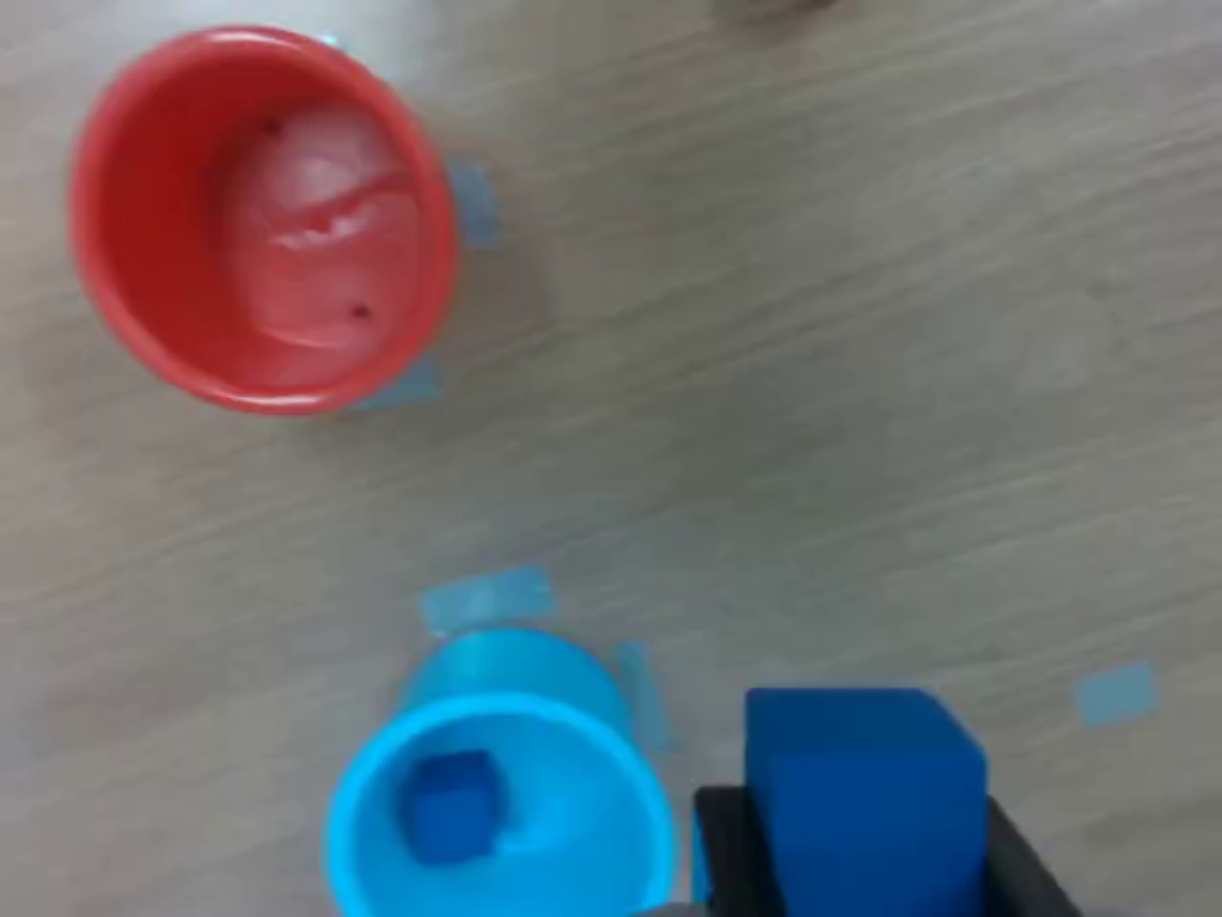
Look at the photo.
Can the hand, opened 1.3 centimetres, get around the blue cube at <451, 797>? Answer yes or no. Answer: No
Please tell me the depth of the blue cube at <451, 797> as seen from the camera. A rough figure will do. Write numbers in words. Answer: Thirty-eight centimetres
